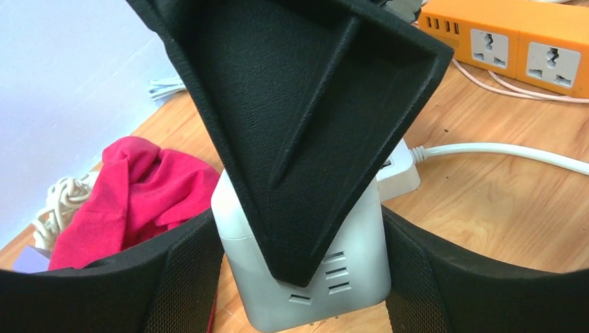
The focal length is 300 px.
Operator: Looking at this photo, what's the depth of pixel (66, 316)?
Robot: Looks like 5.4 centimetres.
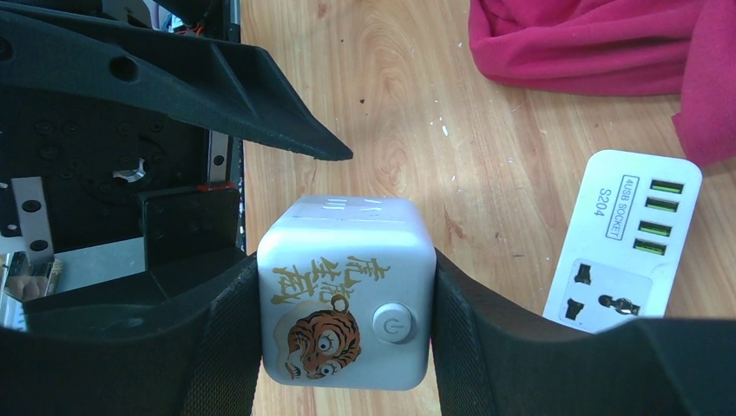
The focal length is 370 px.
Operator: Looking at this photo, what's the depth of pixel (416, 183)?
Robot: Looks like 28.4 centimetres.
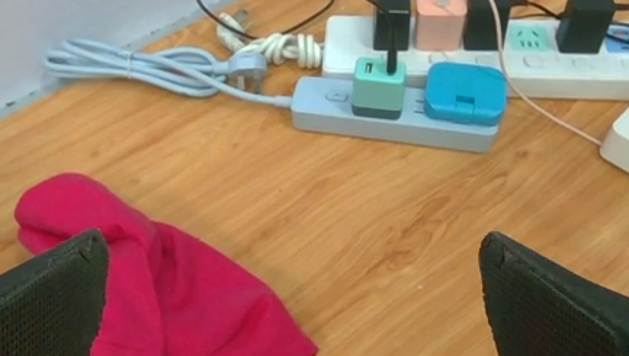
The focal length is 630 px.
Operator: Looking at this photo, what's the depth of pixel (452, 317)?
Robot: Looks like 44.8 centimetres.
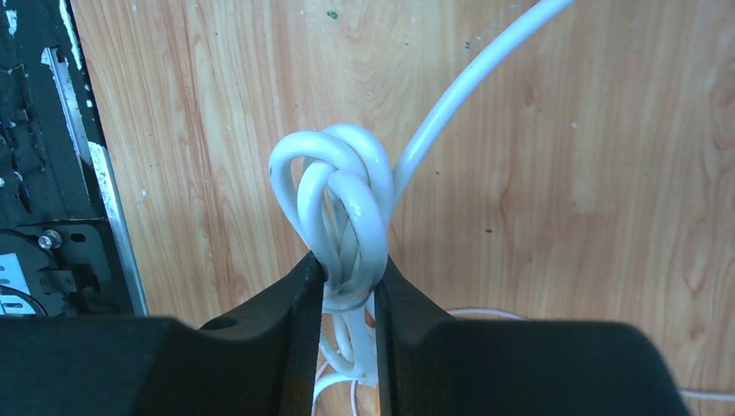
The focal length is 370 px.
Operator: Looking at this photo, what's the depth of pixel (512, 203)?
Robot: Looks like 22.0 centimetres.
